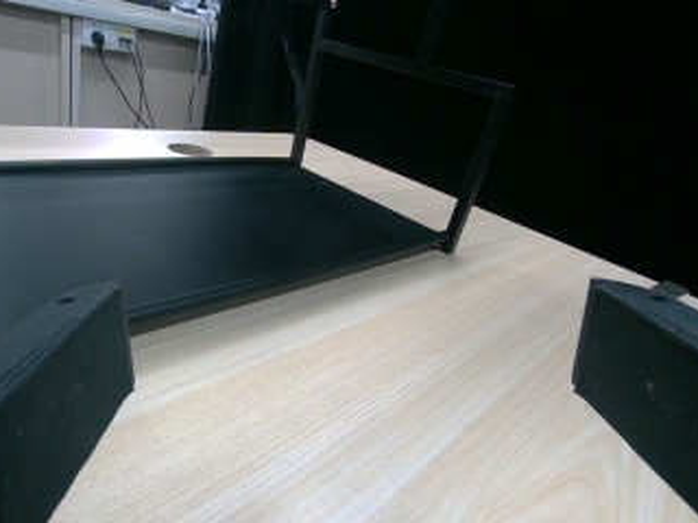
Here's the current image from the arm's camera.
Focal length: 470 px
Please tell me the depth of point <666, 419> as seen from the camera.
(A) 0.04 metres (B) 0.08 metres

B

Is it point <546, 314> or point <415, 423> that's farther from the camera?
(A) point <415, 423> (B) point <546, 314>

B

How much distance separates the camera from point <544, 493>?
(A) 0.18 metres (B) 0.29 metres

A

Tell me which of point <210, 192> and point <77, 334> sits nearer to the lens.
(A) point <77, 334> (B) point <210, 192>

A

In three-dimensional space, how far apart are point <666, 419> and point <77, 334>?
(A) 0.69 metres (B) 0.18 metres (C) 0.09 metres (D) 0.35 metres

C

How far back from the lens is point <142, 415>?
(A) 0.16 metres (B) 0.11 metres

A

